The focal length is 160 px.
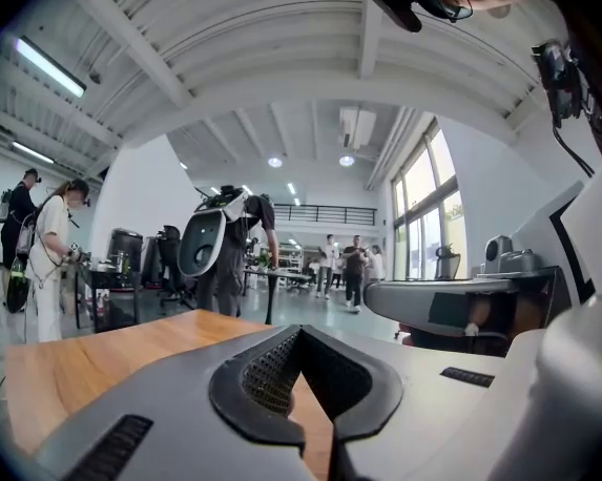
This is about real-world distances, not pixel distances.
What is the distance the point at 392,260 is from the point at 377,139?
4.243m

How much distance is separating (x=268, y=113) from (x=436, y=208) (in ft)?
18.432

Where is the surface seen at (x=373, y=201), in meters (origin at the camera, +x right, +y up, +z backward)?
(3.049, 1.675, -6.302)

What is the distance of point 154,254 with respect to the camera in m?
2.408

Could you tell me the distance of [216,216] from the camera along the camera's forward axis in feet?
3.286

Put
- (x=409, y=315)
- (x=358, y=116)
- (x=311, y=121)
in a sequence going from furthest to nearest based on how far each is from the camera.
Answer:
(x=311, y=121) > (x=358, y=116) > (x=409, y=315)

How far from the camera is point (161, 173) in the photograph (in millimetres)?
2675

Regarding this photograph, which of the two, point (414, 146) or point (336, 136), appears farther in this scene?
point (336, 136)

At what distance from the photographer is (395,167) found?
4.895 meters

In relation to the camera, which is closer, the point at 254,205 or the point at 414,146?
the point at 254,205

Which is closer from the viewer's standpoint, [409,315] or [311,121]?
[409,315]

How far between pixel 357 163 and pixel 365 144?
5.073ft

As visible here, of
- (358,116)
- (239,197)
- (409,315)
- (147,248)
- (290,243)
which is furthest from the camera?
(290,243)

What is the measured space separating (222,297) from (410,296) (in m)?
1.244

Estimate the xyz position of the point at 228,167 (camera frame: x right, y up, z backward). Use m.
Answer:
(-3.416, 3.514, -6.800)

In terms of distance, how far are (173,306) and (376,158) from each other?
274.76 inches

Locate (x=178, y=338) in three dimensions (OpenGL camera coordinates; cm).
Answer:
(-48.6, -38.7, -46.4)

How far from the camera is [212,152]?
19.968 ft

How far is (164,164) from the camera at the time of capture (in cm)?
272.0

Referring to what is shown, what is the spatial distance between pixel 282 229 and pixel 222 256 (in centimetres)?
512.4

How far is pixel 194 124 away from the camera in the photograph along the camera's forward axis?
442.7cm

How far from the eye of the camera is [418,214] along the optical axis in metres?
3.778

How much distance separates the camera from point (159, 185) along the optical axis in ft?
8.745
